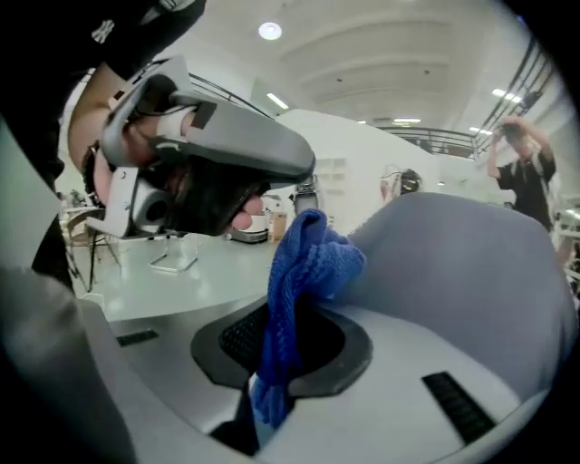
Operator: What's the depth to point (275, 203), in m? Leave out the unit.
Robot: 3.329
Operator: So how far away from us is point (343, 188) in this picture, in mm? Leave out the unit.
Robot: 2581
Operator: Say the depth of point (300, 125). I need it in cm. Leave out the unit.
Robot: 317.6
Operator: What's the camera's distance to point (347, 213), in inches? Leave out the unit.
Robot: 103.0
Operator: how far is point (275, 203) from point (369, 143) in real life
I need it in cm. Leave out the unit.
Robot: 246.8
